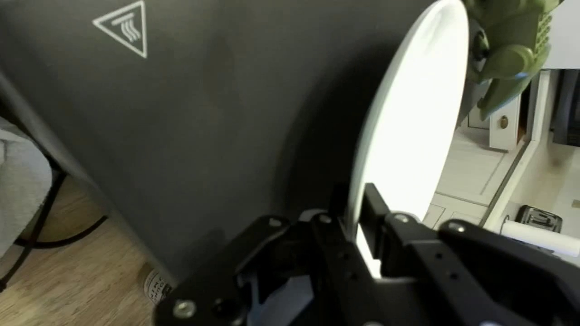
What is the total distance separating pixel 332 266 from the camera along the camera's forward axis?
0.093 meters

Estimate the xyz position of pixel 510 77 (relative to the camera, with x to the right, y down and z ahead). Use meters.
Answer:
(0.180, -0.073, 0.275)

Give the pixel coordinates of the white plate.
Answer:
(414, 120)

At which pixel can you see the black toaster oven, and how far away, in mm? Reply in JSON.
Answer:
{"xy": [204, 136], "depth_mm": 130}

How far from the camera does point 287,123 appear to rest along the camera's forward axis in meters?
0.161

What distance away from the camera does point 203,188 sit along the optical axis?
0.136 m

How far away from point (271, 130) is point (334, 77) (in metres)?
0.051

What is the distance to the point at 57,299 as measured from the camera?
298 millimetres

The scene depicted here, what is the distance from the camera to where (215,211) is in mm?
143

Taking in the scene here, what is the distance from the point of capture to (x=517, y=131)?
1.637m

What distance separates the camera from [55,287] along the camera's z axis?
0.295 meters

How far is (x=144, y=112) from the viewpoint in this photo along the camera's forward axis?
0.366 feet

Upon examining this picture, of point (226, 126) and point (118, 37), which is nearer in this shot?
point (118, 37)

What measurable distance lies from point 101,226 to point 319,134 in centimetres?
24.2

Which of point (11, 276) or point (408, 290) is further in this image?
point (11, 276)

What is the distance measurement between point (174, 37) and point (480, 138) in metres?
2.025

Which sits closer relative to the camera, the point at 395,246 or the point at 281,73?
the point at 395,246

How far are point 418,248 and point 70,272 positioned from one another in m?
0.319

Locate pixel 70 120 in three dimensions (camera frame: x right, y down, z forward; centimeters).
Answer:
(-6.6, -1.3, 9.9)
